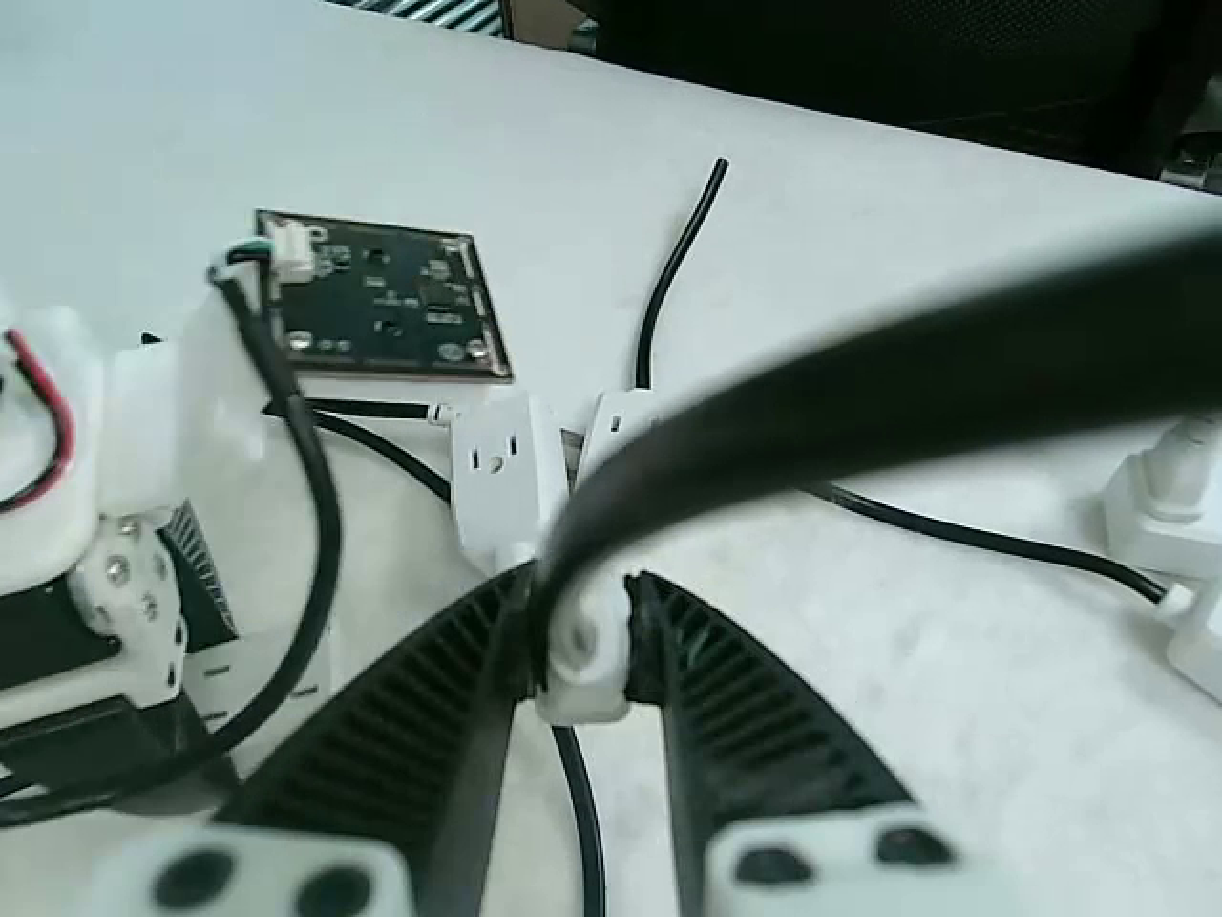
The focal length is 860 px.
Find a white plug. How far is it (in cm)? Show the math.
Location: (506, 449)
Edges: (452, 492), (566, 476)
Size in pixels = sqrt((566 - 452)^2 + (492 - 476)^2) = 115 px
Physical size: about 3.3 cm
Depth = focal length * physical size / size in pixels = 860 * 3.3 / 115 = 24.7 cm
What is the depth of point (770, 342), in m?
0.312
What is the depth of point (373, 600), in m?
0.245
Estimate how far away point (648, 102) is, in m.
0.416
